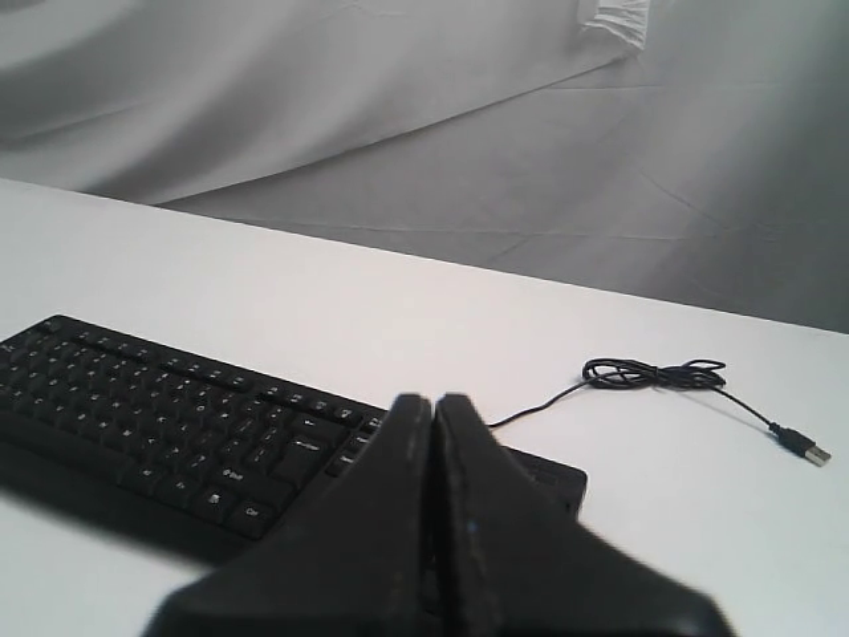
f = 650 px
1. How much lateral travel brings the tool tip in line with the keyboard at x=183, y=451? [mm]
142 left
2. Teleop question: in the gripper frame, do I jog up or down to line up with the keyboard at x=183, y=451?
down
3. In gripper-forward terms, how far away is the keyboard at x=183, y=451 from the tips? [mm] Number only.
237
